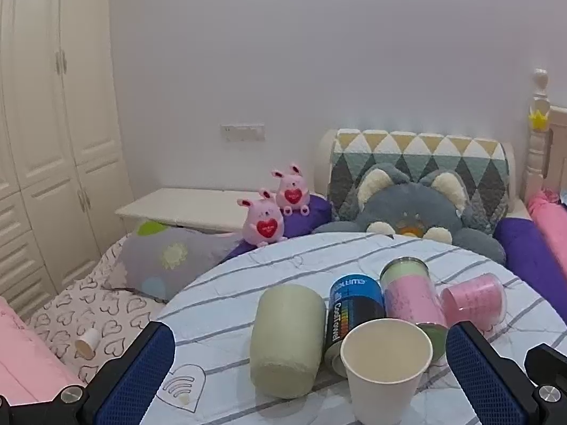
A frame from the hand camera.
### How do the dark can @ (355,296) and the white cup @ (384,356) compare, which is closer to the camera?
The white cup

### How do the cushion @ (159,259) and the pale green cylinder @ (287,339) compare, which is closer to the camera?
The pale green cylinder

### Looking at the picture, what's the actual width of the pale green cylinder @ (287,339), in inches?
Approximately 2.7 in

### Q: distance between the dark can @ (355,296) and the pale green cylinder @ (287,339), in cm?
Approximately 9.6 cm

